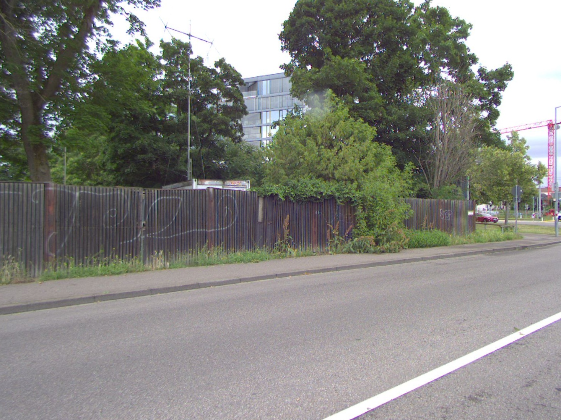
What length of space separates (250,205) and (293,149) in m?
5.67

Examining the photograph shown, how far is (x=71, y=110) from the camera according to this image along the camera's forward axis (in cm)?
1445

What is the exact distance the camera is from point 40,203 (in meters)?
8.29

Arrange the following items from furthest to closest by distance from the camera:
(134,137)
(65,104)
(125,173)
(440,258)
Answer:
(125,173), (134,137), (65,104), (440,258)

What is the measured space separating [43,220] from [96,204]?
113 centimetres

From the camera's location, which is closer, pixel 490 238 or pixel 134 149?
pixel 490 238

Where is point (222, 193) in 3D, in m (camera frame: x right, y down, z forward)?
(-1.70, -0.47, 11.00)

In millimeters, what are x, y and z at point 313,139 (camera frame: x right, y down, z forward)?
(1373, -2878, 15925)

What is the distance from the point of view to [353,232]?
46.5 ft

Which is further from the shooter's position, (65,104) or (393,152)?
(393,152)

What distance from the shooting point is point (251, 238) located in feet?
38.3

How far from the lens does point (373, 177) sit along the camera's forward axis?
1758 cm

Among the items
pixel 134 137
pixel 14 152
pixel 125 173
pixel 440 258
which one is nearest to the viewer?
pixel 440 258

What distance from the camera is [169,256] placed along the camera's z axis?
10.0 m

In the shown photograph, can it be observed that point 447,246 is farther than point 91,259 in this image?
Yes

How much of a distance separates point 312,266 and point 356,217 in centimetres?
526

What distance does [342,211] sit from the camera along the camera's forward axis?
1413 cm

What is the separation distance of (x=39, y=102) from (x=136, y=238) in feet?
34.2

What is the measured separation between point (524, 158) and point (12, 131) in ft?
130

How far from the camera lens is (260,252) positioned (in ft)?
37.3

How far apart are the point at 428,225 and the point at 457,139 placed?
6415 mm

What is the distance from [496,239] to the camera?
60.3 ft

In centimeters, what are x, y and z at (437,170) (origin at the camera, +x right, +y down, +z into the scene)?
(861, -210, 2071)
